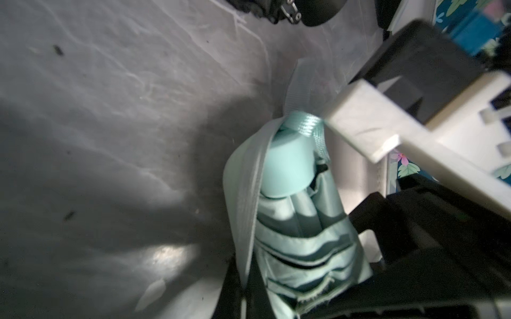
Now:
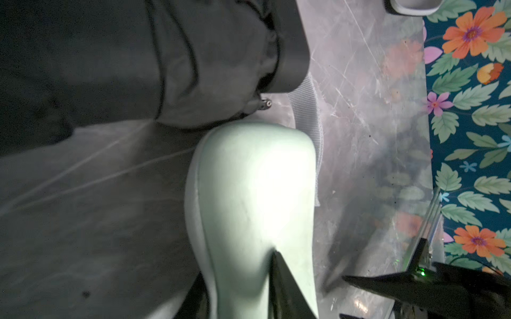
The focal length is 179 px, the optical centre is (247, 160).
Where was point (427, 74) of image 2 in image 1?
hidden
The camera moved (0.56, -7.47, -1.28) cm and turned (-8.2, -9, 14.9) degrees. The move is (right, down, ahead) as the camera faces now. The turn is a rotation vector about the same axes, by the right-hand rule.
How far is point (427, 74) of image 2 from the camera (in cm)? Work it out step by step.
Same point in image 1: hidden, so can't triangulate
Estimated depth ≈ 39.2 cm
